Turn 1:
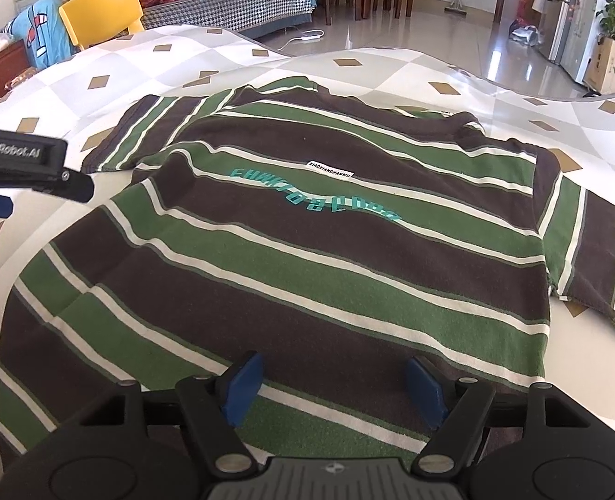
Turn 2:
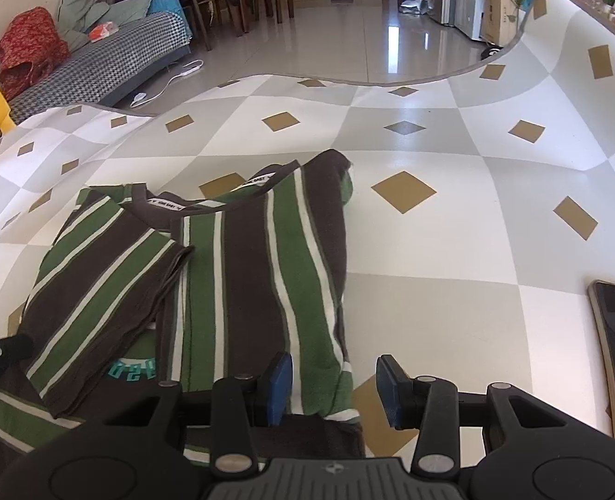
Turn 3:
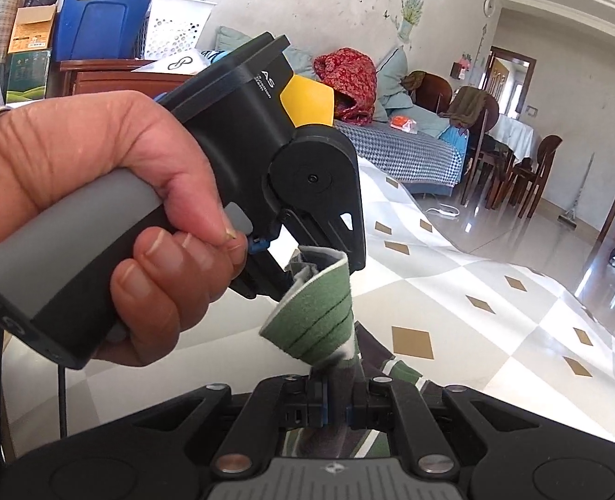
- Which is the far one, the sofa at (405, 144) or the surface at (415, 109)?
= surface at (415, 109)
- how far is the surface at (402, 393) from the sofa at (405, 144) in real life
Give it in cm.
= 168.1
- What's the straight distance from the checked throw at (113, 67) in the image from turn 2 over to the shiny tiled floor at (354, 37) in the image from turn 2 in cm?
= 147.6
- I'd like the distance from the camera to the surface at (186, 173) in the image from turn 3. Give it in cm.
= 12.2
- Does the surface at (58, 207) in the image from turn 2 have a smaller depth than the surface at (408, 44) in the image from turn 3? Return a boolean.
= True
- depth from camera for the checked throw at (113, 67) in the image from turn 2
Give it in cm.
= 124.1
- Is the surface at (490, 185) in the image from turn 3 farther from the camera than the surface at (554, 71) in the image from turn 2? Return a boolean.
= True
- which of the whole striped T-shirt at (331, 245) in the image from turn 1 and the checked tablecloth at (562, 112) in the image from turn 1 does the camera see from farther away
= checked tablecloth
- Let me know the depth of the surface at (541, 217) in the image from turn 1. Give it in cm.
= 23.1
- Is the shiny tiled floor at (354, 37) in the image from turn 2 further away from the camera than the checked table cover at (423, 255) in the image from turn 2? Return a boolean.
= True
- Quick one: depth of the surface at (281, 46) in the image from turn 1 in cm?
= 155.3
